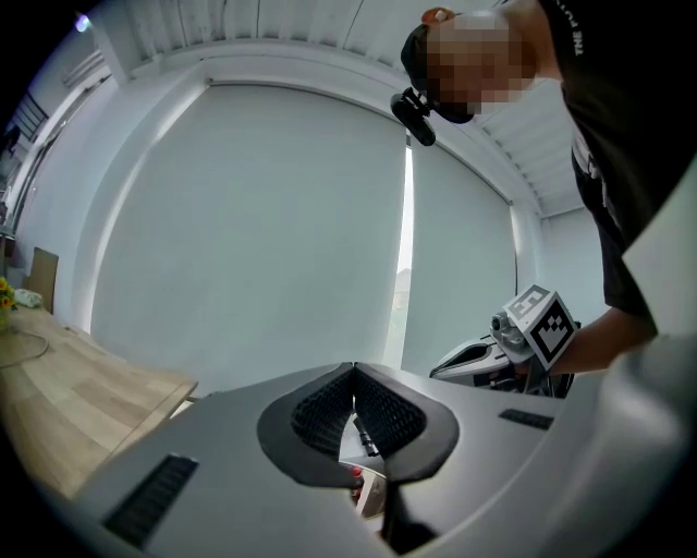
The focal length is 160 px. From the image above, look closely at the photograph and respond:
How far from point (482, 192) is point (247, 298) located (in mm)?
2232

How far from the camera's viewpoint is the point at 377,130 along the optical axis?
3.198ft

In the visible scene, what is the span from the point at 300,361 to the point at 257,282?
0.421 metres

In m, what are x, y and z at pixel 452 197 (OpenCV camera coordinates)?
(0.825, -0.686, 1.132)

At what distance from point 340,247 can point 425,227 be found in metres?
0.592

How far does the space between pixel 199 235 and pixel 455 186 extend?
181.8 centimetres

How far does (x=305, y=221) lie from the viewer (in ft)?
2.551

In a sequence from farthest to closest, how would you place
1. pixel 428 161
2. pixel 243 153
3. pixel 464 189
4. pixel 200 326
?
1. pixel 464 189
2. pixel 428 161
3. pixel 243 153
4. pixel 200 326

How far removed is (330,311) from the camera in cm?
79.7

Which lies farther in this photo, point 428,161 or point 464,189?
point 464,189

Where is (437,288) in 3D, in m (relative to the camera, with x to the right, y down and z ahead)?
(0.551, 0.041, 0.983)

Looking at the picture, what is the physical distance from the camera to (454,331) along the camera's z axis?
101.8 centimetres

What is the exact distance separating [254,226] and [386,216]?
720 mm

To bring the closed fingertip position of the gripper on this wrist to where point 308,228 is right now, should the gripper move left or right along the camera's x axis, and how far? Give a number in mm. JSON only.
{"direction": "left", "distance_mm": 219}

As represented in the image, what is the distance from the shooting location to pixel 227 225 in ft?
2.122

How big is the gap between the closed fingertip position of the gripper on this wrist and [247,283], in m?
0.736

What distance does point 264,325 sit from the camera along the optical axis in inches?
26.98

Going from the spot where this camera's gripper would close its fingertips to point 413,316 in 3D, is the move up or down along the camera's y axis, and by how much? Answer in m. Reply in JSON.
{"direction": "down", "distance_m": 0.147}

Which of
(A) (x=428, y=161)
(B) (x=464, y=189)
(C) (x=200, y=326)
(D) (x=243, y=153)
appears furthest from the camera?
(B) (x=464, y=189)

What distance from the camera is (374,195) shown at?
91.5cm

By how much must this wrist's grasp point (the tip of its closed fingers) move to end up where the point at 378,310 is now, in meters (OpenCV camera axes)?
(0.141, 0.102, 0.776)

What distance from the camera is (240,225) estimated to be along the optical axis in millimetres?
669

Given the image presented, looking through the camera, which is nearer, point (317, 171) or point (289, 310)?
point (289, 310)

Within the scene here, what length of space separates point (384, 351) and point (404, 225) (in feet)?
2.523

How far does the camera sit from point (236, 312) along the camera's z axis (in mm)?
646

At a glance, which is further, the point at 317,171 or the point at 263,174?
the point at 317,171

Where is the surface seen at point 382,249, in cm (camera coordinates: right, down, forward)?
(17.9, -18.6, 91.1)
